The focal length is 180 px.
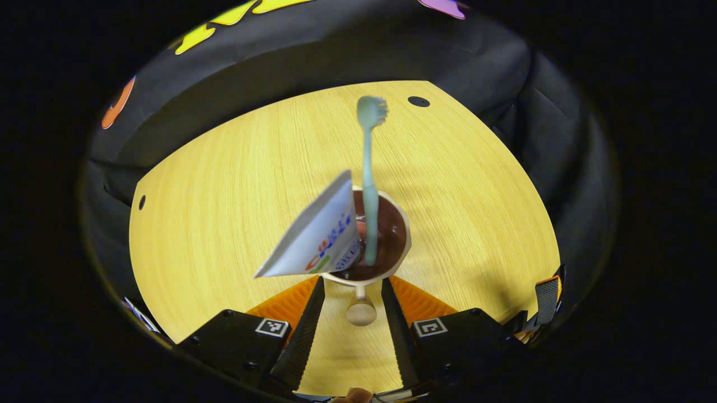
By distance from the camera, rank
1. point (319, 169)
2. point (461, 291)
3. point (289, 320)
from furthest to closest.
point (319, 169), point (461, 291), point (289, 320)

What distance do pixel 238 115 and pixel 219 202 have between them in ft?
1.04

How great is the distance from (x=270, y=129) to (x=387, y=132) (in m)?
0.27

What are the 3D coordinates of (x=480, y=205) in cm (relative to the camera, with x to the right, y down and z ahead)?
(23.2, -0.2, 27.8)

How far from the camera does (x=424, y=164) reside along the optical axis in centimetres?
31.0

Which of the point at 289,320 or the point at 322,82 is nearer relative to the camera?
the point at 289,320

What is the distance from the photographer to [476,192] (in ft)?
0.95

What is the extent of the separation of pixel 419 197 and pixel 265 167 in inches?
11.51

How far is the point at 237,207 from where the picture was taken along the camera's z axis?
281 mm

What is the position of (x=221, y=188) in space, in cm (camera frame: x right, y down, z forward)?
(-28.6, -4.2, 29.7)

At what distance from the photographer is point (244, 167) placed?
1.026 ft

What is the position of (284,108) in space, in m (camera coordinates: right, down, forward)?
(-0.185, -0.283, 0.367)

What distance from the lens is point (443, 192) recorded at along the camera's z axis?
0.943ft

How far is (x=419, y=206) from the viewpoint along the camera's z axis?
0.911 ft

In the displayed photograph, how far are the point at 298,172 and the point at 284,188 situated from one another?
42mm

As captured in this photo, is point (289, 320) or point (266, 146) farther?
point (266, 146)

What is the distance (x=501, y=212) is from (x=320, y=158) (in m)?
0.38

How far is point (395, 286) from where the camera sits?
0.11 meters

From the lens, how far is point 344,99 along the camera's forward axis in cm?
37.5

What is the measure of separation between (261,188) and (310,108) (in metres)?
0.25

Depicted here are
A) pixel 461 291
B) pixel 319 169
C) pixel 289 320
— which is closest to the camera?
pixel 289 320

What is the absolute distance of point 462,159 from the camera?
1.045 ft
